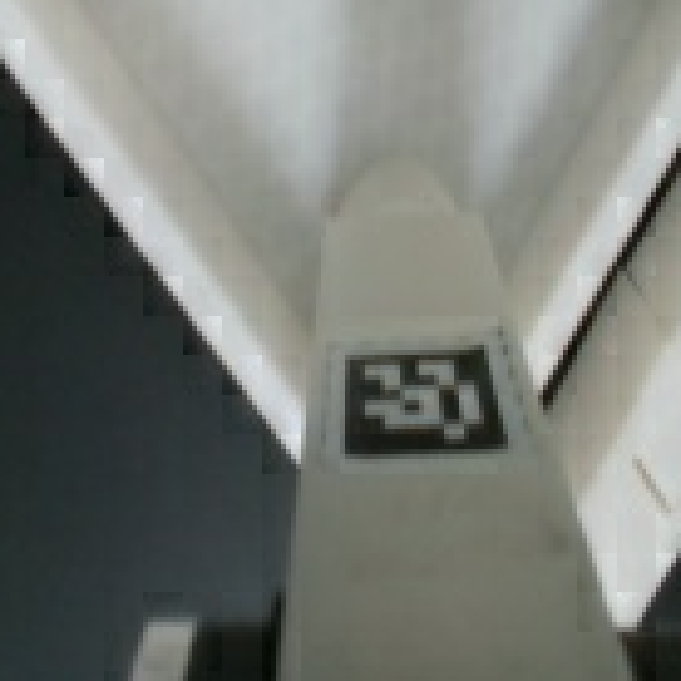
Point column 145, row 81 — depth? approximately 7.0 inches
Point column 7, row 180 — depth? approximately 7.3 inches
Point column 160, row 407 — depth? approximately 7.7 inches
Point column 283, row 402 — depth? approximately 6.5 inches
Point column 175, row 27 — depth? approximately 7.0 inches
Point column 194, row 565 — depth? approximately 8.0 inches
